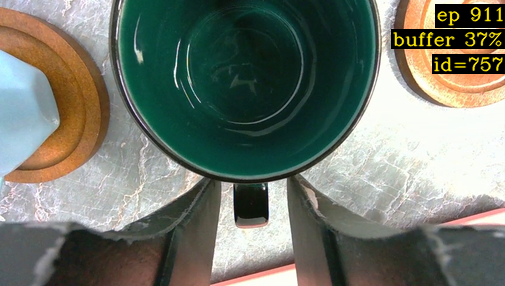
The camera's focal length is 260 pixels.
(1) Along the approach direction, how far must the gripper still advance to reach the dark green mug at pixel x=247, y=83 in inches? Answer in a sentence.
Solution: In the gripper's forward direction, the gap from the tips to the dark green mug at pixel x=247, y=83 measures 1.8 inches.
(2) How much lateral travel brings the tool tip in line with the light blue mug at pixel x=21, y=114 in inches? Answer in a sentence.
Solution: Relative to the jaws, the side-to-side position of the light blue mug at pixel x=21, y=114 is 4.6 inches left.
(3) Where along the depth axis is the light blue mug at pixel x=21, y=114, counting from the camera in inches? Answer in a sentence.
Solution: The distance between the lens and the light blue mug at pixel x=21, y=114 is 5.0 inches.
